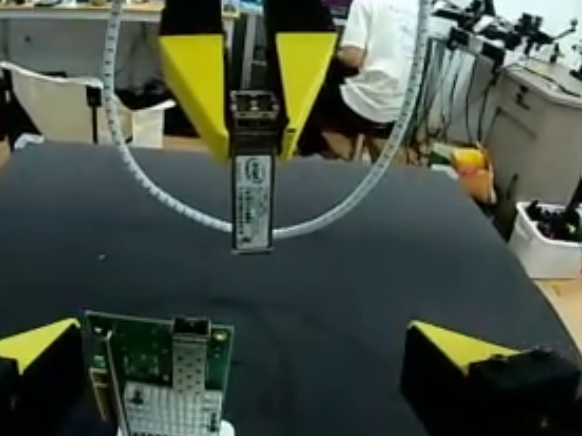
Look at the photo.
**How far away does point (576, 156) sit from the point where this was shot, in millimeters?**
The camera is 1740mm from point (576, 156).

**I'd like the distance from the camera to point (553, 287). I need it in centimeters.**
It's roughly 171.1cm from the lens.

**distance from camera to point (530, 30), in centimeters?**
I'd say 175.9cm.

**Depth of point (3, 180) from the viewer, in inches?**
It's about 19.2in away.

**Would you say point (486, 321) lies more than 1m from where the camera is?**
No.

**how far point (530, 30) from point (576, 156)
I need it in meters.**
Somewhere around 0.629m.

